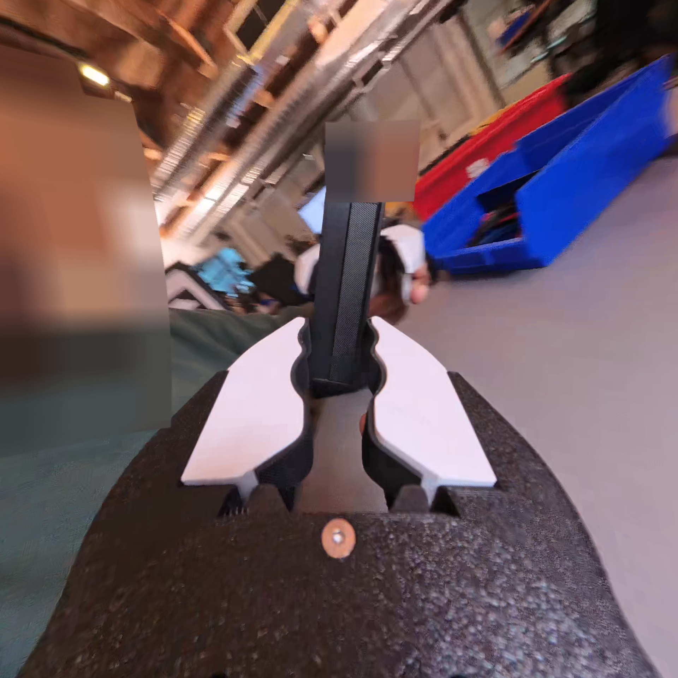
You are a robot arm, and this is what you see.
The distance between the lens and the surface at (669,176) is 33 centimeters.
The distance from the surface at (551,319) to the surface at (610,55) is 391 centimeters.
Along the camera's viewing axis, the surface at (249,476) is 6 centimeters out.
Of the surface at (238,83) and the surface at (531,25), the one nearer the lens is the surface at (531,25).
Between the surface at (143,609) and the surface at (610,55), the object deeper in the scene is the surface at (610,55).
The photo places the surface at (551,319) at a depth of 28 centimeters.
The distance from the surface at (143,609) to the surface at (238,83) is 415 centimeters.
